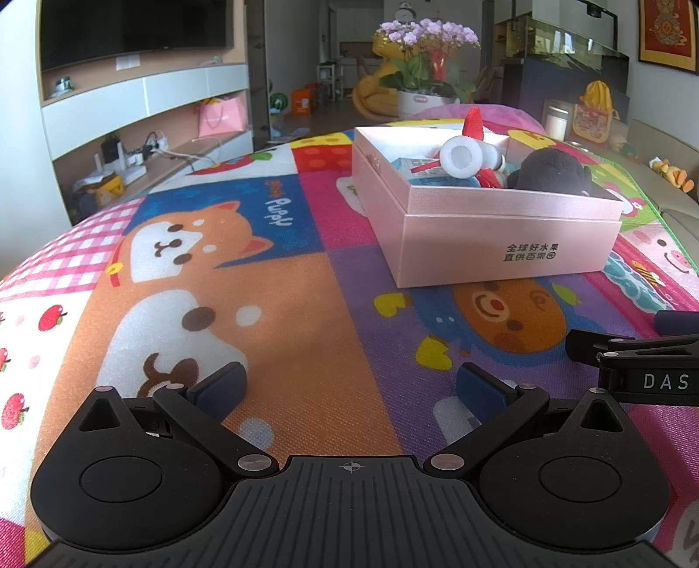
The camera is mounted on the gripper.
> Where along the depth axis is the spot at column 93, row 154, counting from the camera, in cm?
107.8
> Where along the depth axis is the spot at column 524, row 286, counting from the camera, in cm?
21.2
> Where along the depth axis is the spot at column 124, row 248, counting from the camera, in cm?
25.7
